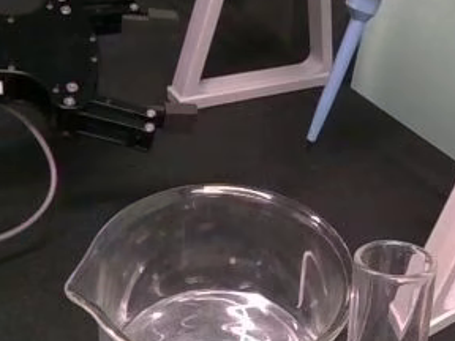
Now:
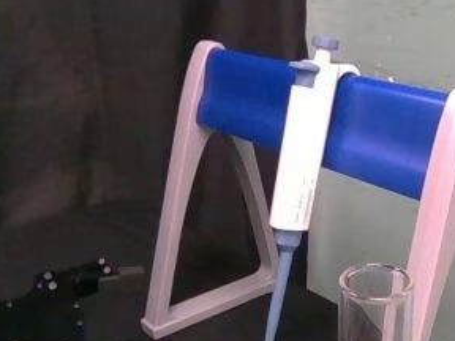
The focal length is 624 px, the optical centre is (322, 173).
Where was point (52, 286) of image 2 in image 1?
[65, 11]
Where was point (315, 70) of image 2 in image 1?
out of view
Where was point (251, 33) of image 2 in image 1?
out of view
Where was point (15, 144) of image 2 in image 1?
out of view
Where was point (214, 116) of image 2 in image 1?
out of view
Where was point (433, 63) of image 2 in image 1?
out of view
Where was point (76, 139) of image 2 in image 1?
out of view
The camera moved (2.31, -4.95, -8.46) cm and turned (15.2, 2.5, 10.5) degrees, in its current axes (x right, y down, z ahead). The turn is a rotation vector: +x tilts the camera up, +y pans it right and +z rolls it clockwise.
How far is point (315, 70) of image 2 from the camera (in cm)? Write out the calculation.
In image 1: out of view, so can't triangulate
Estimated depth ≈ 42.1 cm
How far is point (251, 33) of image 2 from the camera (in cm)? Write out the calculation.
In image 1: out of view, so can't triangulate
Estimated depth ≈ 92.9 cm
